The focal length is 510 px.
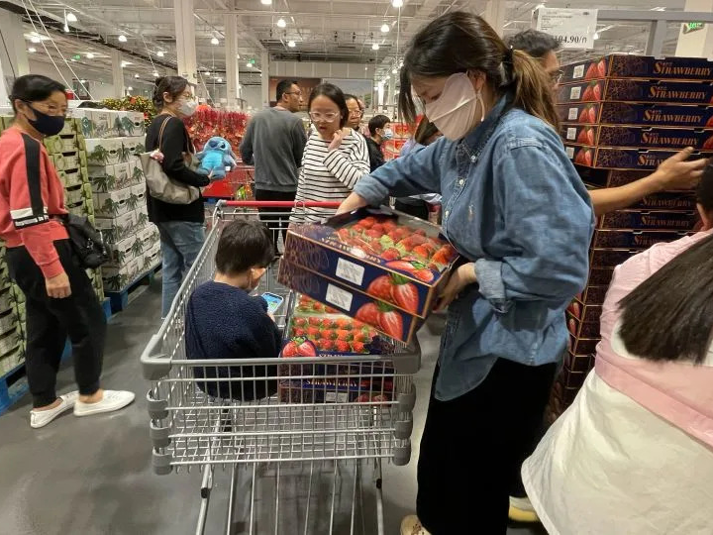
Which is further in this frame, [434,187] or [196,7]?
[196,7]

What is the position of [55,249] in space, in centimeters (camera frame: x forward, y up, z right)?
(257, 9, -153)

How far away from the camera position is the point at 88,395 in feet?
9.86

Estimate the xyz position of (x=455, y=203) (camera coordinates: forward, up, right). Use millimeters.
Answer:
(1332, 167, 256)

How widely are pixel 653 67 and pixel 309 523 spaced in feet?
7.84

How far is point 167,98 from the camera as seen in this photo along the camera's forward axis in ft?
11.6

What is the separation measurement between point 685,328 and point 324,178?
257 cm

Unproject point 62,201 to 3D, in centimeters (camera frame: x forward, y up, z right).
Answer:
(275, 36, -160)

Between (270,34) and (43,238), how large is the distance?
18176 mm

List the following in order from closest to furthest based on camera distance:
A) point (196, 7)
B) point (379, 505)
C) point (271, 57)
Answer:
1. point (379, 505)
2. point (196, 7)
3. point (271, 57)

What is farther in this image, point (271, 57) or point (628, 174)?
point (271, 57)

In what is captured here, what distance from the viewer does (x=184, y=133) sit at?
3.53 meters

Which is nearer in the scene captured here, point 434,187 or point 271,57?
point 434,187

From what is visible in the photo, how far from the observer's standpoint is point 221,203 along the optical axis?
2277mm

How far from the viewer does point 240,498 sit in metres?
2.35

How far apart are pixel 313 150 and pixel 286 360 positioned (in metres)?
2.20

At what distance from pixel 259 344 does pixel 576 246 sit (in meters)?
1.00

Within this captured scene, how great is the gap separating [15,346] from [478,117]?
3.13m

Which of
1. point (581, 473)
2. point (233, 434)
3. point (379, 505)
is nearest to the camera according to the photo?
point (581, 473)

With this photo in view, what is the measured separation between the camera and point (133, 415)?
2998 millimetres

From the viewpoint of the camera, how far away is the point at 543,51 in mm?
2018

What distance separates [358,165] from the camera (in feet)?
10.1

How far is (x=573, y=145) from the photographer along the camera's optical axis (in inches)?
92.3
